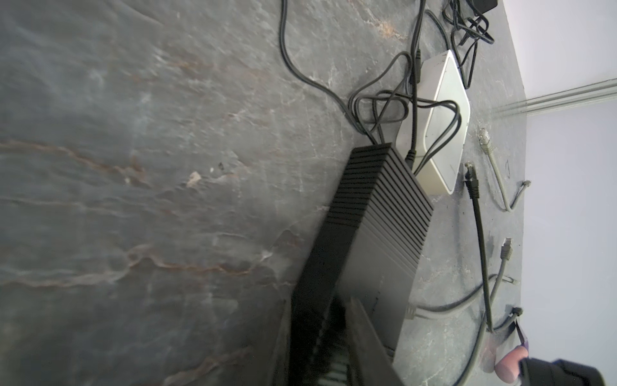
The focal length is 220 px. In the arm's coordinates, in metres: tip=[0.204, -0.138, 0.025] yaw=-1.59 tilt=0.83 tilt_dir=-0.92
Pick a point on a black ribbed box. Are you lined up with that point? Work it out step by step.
Black ribbed box: pixel (378, 198)
Going straight down, the gripper lands at: (310, 315)
Offset right in the image ~ 0.037 m
Offset up in the image ~ 0.046 m
Image right, in the arm's axes = (cos(yaw), sin(yaw)) = (cos(-1.59), sin(-1.59)) = (-0.019, -1.000)
Image up, in the arm's axes = (-sin(yaw), cos(yaw)) = (1.000, -0.019)
Move = offset right * image right + offset up * image up = 0.037 * (-0.019, -1.000) + 0.046 * (1.000, -0.019) = (0.045, -0.038) m
Goal = tip + move = (0.204, -0.138) + (0.045, -0.038) = (0.249, -0.176) m
Length of the move = sqrt(0.045**2 + (-0.038)**2) = 0.059 m
Lined up (within 0.02 m)? 0.059 >= 0.02, so no
